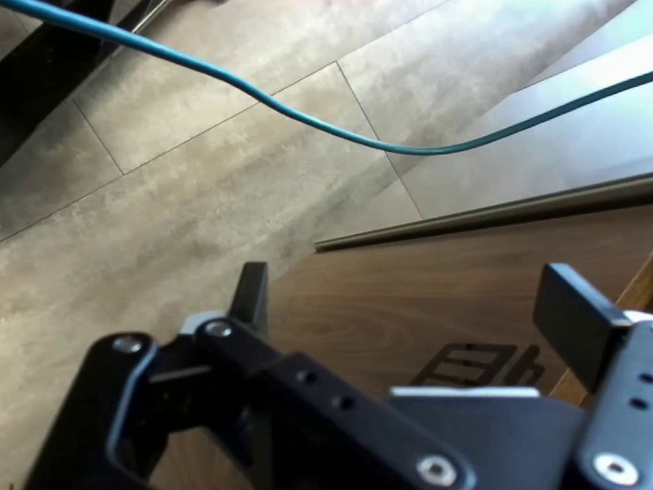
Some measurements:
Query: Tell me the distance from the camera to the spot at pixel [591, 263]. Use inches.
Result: around 12.9 inches
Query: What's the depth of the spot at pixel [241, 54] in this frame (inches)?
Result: around 32.1 inches
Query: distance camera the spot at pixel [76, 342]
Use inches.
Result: around 26.4 inches
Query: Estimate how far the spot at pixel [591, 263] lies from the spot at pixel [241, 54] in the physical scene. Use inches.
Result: around 26.1 inches
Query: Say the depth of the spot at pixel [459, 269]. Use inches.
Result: around 16.8 inches
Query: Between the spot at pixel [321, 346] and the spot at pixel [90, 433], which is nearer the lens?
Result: the spot at pixel [90, 433]
